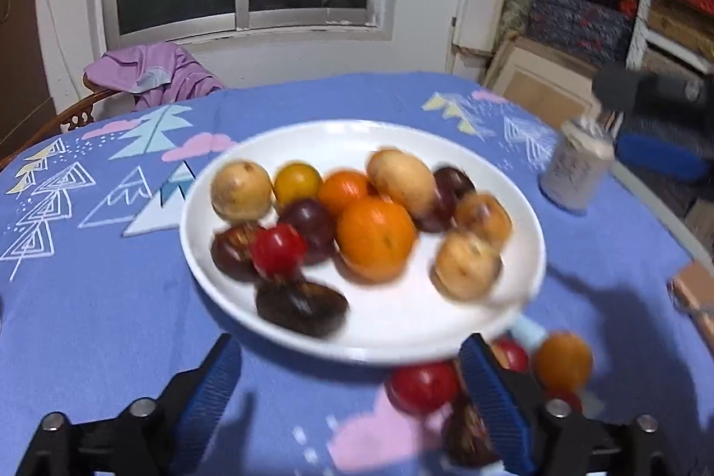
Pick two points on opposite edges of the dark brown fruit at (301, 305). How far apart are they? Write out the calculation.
Physical size ≈ 4.5 cm
Endpoints: (257, 292), (344, 319)
Size in pixels = √((344 − 257)² + (319 − 292)²) = 91 px
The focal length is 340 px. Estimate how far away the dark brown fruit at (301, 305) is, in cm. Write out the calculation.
Depth = focal length × physical size / size in pixels = 340 × 4.5 / 91 = 16.8 cm
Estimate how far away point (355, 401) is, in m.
0.165
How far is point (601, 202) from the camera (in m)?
0.325
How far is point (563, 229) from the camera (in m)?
0.286
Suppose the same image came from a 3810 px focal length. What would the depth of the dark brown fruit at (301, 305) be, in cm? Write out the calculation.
Depth = focal length × physical size / size in pixels = 3810 × 4.5 / 91 = 188.4 cm
